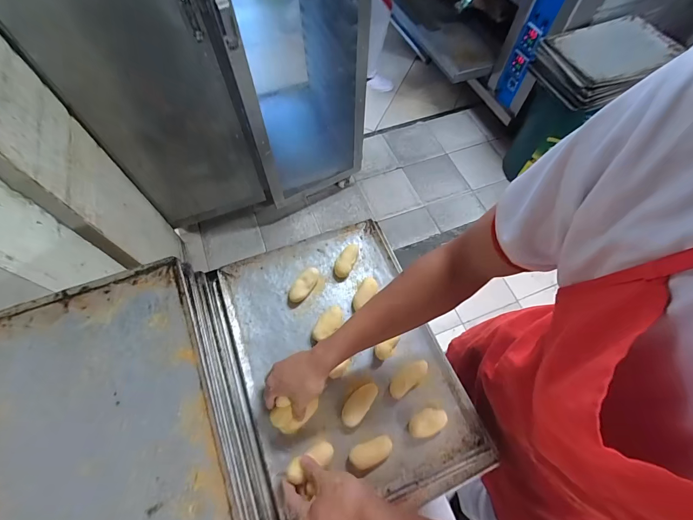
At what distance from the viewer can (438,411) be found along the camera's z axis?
530mm

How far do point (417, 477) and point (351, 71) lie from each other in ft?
4.407

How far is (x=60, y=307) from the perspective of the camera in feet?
1.558

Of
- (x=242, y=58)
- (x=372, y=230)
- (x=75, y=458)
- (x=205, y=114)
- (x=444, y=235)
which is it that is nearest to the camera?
(x=75, y=458)

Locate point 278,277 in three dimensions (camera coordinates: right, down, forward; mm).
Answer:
(-134, 34, 642)

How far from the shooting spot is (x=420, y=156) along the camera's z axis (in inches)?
74.69

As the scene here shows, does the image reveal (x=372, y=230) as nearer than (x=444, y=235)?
Yes

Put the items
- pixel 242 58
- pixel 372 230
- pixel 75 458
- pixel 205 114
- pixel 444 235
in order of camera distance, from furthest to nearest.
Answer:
pixel 444 235 > pixel 205 114 > pixel 242 58 > pixel 372 230 > pixel 75 458

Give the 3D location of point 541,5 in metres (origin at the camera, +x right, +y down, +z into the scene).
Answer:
(0.794, -1.038, 1.338)

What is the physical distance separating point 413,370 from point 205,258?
1462 mm

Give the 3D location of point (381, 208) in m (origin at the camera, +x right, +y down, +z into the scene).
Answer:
(0.188, -0.274, 1.745)

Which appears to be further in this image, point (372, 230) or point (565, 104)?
point (565, 104)

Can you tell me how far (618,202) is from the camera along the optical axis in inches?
8.57

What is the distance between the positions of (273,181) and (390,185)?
65.0 cm

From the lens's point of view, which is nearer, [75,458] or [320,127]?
[75,458]

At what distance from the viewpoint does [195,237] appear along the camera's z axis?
1.725 meters

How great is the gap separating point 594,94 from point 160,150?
5.502ft

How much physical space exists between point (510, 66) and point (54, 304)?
76.55 inches

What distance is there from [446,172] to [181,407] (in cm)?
175.9

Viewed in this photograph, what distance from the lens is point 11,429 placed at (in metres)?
0.407

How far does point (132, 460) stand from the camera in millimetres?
402

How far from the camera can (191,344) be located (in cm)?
45.7

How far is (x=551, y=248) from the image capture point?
29.8cm
